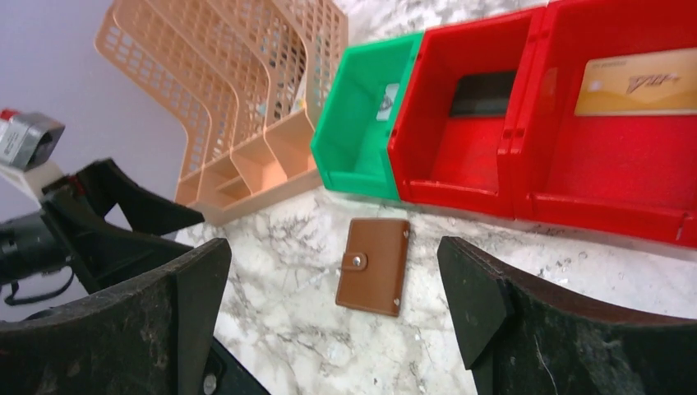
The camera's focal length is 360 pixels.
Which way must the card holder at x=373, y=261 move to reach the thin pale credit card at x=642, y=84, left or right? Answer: right
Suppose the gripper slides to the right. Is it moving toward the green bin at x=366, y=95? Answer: yep
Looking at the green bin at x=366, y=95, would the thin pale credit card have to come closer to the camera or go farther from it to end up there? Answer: farther
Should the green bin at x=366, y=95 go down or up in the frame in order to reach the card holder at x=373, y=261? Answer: down
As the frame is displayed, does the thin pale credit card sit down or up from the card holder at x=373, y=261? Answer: up
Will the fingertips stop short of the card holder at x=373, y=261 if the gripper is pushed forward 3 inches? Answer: yep
